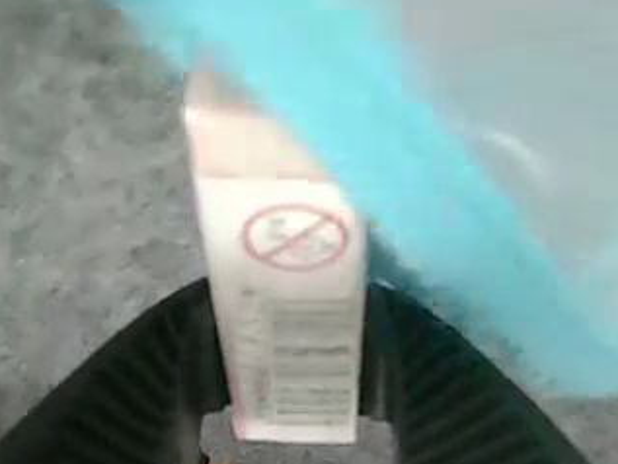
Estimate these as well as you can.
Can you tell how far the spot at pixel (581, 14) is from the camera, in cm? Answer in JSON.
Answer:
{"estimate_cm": 17}
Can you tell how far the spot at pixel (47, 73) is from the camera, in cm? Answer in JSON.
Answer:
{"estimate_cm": 19}
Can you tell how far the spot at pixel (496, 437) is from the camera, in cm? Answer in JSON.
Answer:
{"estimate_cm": 10}
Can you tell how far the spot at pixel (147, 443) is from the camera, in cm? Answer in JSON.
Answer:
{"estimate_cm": 10}
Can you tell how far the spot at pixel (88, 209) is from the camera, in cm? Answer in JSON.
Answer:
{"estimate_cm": 21}
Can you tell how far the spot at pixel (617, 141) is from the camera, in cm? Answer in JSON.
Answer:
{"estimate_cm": 19}
